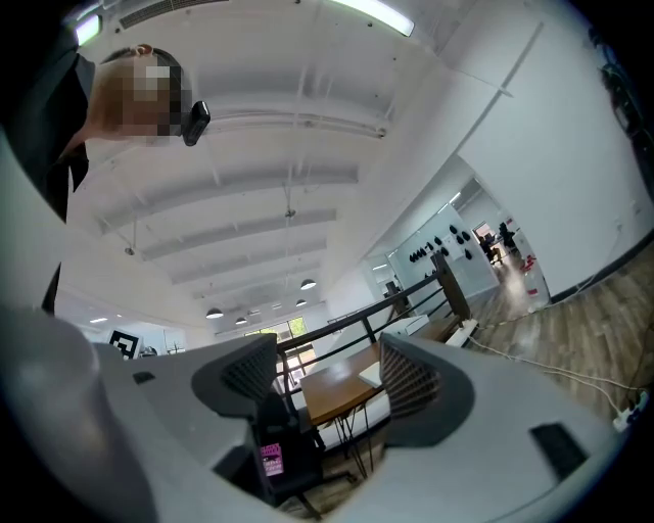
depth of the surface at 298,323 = 6.717 metres
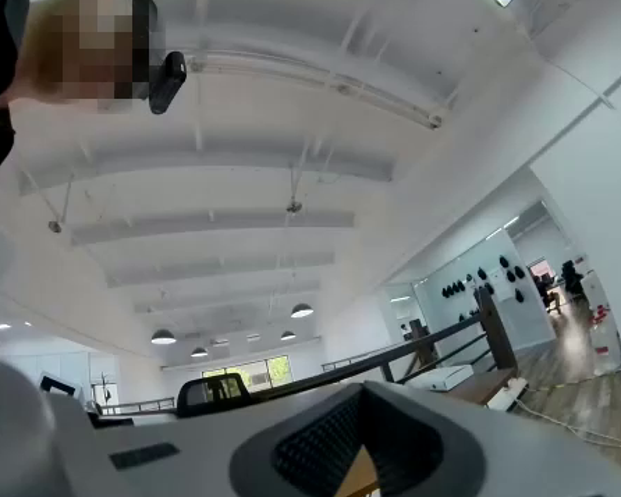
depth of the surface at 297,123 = 2.484 metres
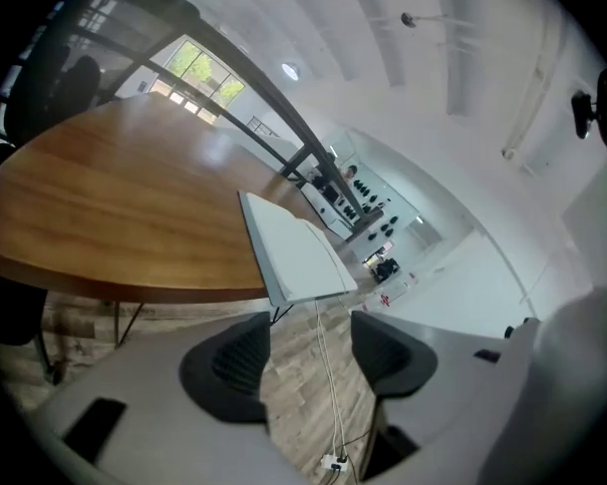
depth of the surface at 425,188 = 2.533 metres
